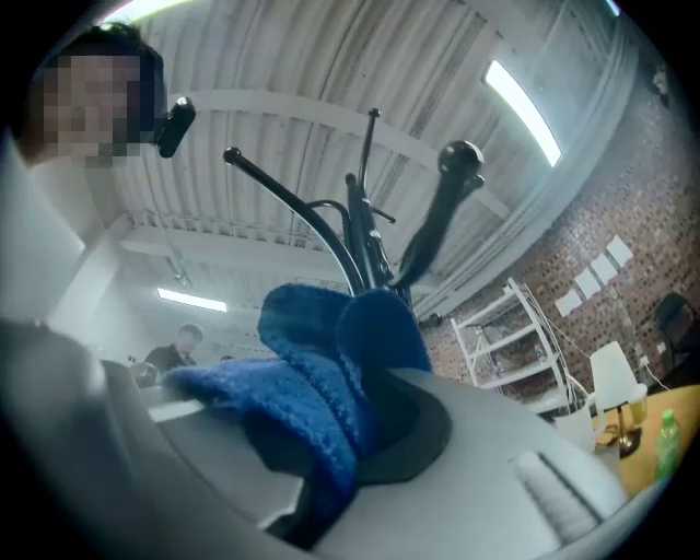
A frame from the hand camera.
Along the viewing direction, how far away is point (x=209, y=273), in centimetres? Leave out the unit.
228.5
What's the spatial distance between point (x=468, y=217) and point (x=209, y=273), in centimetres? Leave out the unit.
413.5
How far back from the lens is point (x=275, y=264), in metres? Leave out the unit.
1.855
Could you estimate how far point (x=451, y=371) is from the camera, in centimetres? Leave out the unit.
250.7
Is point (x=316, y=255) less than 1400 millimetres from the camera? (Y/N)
N
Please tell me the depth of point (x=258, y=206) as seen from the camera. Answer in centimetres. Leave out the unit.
161.2
